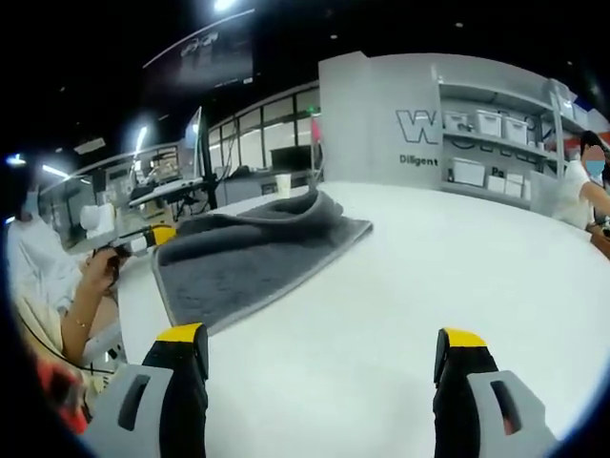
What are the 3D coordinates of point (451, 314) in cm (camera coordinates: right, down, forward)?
(14.0, 7.9, 16.4)

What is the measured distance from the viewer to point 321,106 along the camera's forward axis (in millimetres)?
2506

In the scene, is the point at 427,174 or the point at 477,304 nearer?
the point at 477,304

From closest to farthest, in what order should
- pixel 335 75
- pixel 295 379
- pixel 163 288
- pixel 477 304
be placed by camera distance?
pixel 295 379
pixel 477 304
pixel 163 288
pixel 335 75

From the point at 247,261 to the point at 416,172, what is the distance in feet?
8.673

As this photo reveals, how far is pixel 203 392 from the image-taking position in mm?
63

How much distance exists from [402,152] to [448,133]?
87.2 cm

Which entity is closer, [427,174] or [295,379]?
[295,379]

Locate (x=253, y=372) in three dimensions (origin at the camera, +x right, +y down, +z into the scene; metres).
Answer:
(-0.049, 0.104, 0.125)

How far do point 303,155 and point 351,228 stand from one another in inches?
132.14

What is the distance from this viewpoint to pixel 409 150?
2261 millimetres

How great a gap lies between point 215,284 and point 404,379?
23.1cm

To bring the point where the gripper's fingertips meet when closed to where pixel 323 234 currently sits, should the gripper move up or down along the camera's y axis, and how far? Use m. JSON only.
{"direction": "up", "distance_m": 0.062}

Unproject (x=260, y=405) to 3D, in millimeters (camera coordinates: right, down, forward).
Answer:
(-38, 115, 98)

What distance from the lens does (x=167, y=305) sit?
186 millimetres

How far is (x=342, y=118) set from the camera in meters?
2.474

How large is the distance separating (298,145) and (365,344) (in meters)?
3.999

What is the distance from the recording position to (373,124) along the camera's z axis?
7.706ft

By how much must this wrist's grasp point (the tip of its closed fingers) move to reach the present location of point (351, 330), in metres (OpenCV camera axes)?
(0.020, 0.028, 0.039)

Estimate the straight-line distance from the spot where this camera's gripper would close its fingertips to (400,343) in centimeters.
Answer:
7.2

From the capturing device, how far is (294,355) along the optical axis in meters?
0.143

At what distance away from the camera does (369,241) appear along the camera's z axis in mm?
347

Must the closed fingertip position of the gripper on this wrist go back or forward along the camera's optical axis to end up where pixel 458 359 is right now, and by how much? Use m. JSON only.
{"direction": "back", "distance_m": 0.065}

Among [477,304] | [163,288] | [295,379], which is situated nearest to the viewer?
[295,379]

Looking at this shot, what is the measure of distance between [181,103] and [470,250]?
936mm

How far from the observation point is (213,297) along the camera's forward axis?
20.7cm

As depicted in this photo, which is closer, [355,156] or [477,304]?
[477,304]
